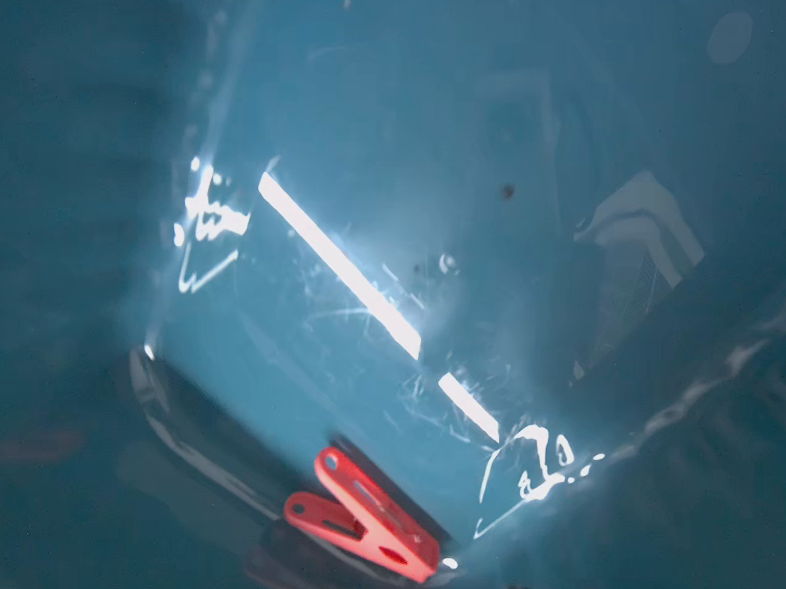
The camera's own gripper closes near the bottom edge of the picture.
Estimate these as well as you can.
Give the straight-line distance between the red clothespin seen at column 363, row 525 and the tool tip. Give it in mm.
50 millimeters

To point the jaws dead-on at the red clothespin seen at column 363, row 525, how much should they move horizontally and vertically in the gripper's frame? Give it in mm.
left: 22 millimeters; down: 24 millimeters

